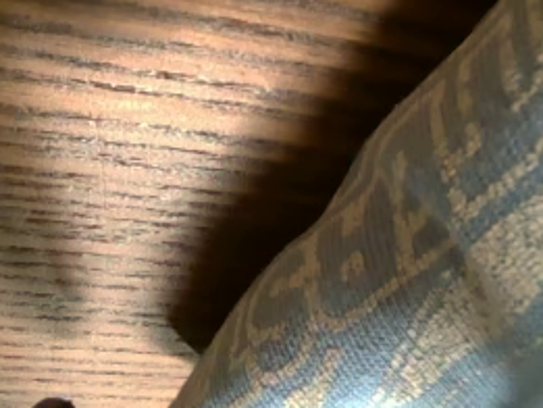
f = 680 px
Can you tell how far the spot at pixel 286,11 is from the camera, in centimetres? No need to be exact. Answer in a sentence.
In camera coordinates, the spot at pixel 286,11 has a depth of 7 centimetres.
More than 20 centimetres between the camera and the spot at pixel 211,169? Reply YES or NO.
NO
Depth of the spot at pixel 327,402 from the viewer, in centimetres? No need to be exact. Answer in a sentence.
The distance from the camera to the spot at pixel 327,402 is 8 centimetres.
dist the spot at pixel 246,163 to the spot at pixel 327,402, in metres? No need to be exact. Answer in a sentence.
The distance from the spot at pixel 246,163 to the spot at pixel 327,402 is 0.03 metres.
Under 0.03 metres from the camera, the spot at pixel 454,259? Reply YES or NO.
NO
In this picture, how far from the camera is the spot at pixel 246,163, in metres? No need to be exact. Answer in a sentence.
Measured from the camera, the spot at pixel 246,163 is 0.08 metres away.
